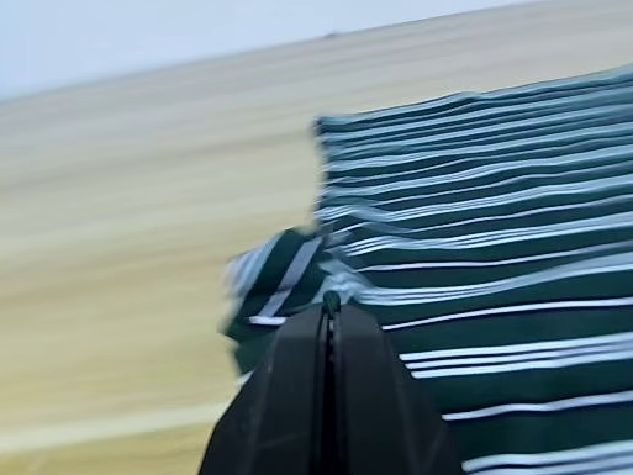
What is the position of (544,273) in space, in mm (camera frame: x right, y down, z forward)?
(99, 16, 160)

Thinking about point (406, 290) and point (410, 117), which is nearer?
point (406, 290)

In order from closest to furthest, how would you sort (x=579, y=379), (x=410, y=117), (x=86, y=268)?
(x=579, y=379) < (x=86, y=268) < (x=410, y=117)

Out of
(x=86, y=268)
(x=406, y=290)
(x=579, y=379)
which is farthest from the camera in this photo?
(x=86, y=268)

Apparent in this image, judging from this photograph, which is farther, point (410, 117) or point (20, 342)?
point (410, 117)

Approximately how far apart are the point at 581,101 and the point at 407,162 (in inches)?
6.19

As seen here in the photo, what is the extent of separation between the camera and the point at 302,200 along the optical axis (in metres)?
0.25

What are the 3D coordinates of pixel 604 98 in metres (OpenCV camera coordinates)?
(0.224, -0.108, 0.302)

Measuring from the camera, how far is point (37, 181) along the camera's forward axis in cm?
35.7

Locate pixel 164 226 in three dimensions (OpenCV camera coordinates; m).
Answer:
(-0.102, -0.007, 0.254)

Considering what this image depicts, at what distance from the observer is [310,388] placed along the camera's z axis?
6.3cm

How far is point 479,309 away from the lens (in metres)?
0.15

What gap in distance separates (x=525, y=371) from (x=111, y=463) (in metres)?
0.14

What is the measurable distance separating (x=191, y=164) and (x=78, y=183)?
10.2cm

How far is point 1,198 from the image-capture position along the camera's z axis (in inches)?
13.27

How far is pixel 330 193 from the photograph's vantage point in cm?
25.0

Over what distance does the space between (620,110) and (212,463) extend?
0.35m

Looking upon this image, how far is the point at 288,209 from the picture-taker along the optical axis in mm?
245

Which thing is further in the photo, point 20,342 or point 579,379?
point 20,342

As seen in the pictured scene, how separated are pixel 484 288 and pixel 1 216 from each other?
35.7cm

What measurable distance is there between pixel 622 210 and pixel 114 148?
42.6cm

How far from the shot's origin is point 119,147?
0.40 m

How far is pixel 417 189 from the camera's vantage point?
23.4cm
